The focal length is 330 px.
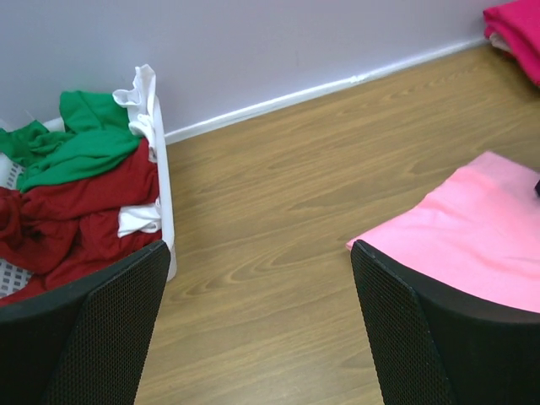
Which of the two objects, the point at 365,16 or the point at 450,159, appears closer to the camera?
the point at 450,159

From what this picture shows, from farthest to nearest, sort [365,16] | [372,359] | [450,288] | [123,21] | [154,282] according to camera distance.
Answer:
[365,16] > [123,21] > [372,359] > [154,282] > [450,288]

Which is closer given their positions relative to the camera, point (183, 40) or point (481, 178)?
point (481, 178)

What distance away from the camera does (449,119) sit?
0.54 metres

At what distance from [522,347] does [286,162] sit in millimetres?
507

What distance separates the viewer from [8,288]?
1.401 feet

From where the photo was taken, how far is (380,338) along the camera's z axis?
0.11 m

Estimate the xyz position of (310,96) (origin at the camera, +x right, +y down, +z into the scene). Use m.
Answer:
(0.073, -0.213, 0.640)

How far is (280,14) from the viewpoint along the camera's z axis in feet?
1.75

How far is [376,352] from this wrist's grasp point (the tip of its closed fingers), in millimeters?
64

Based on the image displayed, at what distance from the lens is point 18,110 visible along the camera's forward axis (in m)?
0.55

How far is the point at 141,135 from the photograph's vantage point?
19.65 inches

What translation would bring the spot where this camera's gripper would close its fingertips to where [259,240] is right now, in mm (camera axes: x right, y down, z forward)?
(-12, 30, 318)

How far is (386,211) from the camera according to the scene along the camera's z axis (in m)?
0.46

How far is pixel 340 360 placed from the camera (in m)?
0.36

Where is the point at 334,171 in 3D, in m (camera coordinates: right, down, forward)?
(0.097, -0.054, 0.516)

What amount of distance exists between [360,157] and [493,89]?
0.27 m

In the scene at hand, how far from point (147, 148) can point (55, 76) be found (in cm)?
21.9

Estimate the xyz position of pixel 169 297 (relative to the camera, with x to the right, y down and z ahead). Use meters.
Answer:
(-0.138, 0.122, 0.441)

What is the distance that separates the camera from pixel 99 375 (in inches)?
3.56

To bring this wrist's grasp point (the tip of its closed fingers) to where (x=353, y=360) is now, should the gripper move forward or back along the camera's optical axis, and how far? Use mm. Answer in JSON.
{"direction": "forward", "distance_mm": 208}

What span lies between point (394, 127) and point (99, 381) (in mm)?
553

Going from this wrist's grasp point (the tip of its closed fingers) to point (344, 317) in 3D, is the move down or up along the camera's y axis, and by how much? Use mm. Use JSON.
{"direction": "down", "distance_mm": 111}

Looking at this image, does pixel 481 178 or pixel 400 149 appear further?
pixel 400 149

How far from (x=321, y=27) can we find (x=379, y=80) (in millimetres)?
151

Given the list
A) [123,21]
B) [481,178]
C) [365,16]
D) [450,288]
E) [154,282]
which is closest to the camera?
[450,288]

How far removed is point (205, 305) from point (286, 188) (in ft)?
0.69
